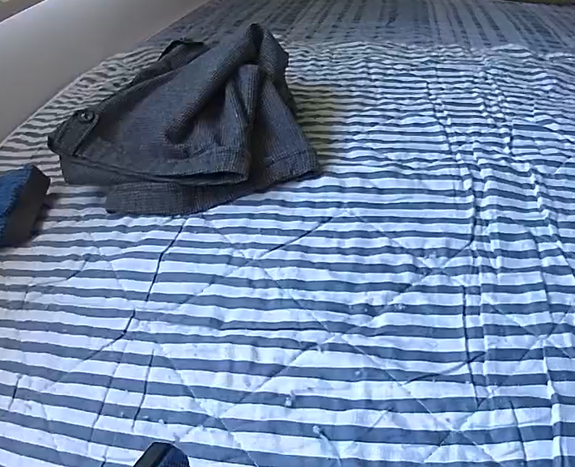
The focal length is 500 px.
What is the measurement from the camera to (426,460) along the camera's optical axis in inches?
9.59

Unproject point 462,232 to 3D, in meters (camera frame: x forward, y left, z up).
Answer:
(0.393, -0.144, 0.002)

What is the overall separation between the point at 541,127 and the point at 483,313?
330 millimetres

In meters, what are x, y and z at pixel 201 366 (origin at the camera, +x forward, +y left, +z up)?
(0.320, 0.059, -0.086)

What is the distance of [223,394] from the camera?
0.985 feet

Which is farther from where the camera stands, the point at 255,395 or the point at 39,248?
the point at 39,248

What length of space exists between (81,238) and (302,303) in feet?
0.81

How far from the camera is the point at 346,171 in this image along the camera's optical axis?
1.560 ft

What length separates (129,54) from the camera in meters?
0.94

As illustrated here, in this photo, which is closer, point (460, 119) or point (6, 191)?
point (6, 191)

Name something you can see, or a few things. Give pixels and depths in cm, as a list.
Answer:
- striped bed [395, 316]: 33.0 cm

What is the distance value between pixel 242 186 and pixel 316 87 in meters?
0.27

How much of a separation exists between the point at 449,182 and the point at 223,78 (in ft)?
0.85

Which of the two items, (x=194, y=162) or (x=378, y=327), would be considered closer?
(x=378, y=327)

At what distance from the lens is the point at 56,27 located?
775 mm

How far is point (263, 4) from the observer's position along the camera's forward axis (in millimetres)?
1267

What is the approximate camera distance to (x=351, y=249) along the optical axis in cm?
39.4

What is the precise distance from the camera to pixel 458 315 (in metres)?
0.32
